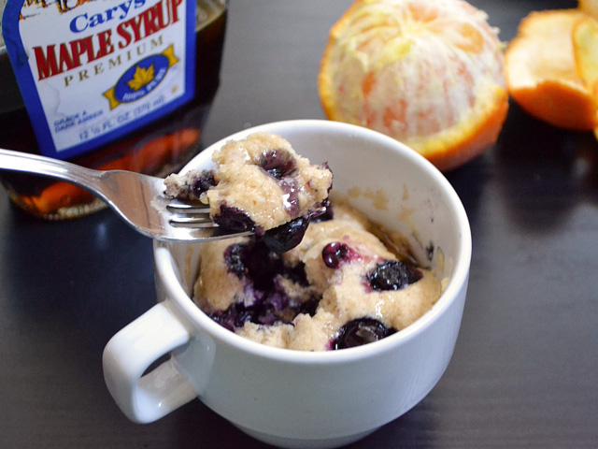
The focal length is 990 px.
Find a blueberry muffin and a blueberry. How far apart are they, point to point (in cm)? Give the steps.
Blueberry muffin: pixel (316, 286), depth: about 30.4 cm
Blueberry: pixel (361, 333), depth: about 27.8 cm
Difference in the image plane: about 1.7 cm
Depth difference = 30.4 - 27.8 = 2.6 cm
Straight-line distance = sqrt(difference in the image plane^2 + depth difference^2) = sqrt(1.7^2 + 2.6^2) = 3.1 cm
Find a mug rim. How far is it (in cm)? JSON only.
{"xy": [355, 352], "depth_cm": 25.4}
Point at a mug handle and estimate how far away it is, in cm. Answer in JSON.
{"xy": [140, 358], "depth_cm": 25.8}
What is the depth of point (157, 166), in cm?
40.0
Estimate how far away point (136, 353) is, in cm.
25.8
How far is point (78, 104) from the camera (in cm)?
35.0
